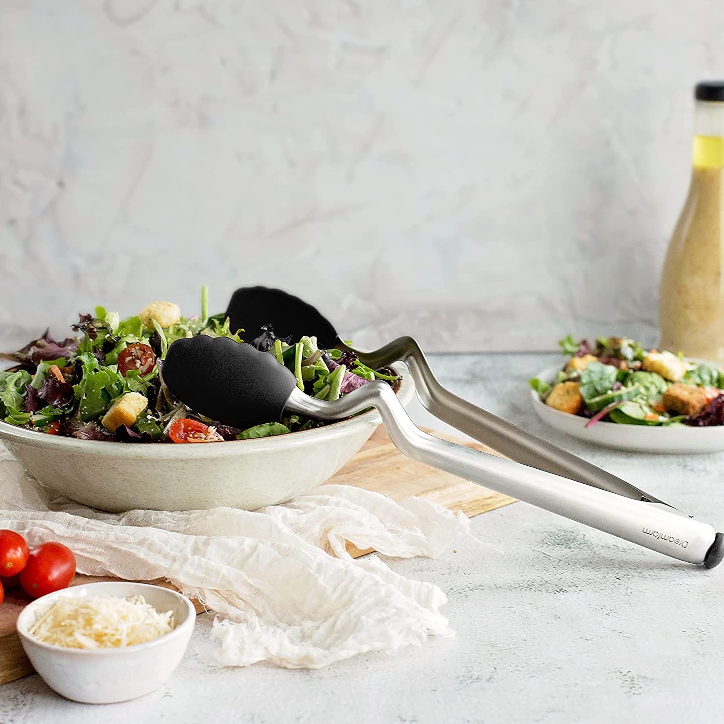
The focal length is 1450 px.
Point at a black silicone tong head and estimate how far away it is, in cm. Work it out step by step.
Pixel: (228, 379)
Opposite edges: (164, 360), (287, 398)
Span in pixels = √((287 − 164)² + (398 − 360)²) = 129 px
True span ≈ 7.2 cm
Distance = focal length × true span / span in pixels = 1450 × 7.2 / 129 = 80.9 cm
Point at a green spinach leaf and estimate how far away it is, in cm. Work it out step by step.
Pixel: (263, 431)
Opposite edges: (236, 436), (287, 427)
Span in pixels = √((287 − 236)² + (436 − 427)²) = 52 px
True span ≈ 2.9 cm
Distance = focal length × true span / span in pixels = 1450 × 2.9 / 52 = 80.9 cm
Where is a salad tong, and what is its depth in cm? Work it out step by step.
Pixel: (425, 383)
Opposite edges: (237, 289), (664, 503)
Span in pixels = √((664 − 237)² + (503 − 289)²) = 478 px
True span ≈ 29.1 cm
Distance = focal length × true span / span in pixels = 1450 × 29.1 / 478 = 88.3 cm
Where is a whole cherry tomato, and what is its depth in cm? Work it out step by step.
Pixel: (48, 569)
Opposite edges: (24, 591), (69, 549)
Span in pixels = √((69 − 24)² + (591 − 549)²) = 62 px
True span ≈ 3.2 cm
Distance = focal length × true span / span in pixels = 1450 × 3.2 / 62 = 74.8 cm
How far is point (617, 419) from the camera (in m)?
1.056
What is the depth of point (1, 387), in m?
0.890
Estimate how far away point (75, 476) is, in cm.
80.6
